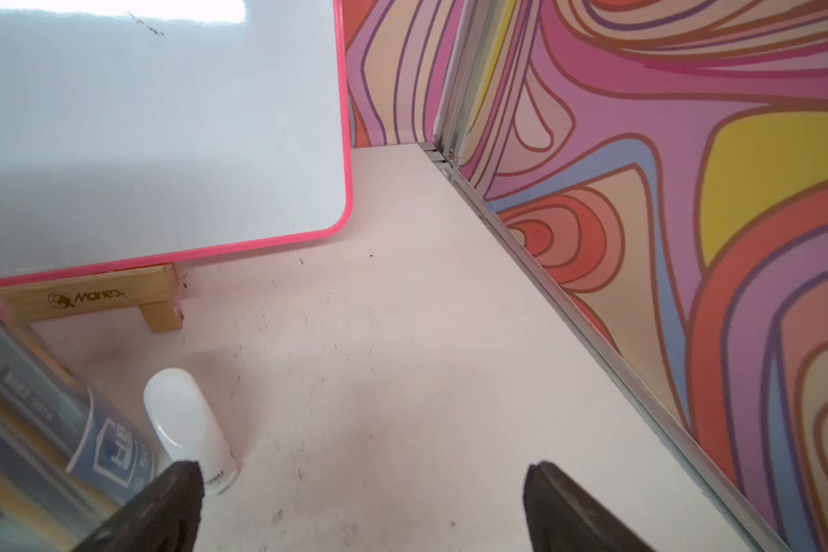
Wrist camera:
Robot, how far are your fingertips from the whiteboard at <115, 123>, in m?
Close to 0.218 meters.
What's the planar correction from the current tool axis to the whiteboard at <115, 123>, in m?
It's 0.145 meters to the left and 0.083 meters up in the gripper's frame.
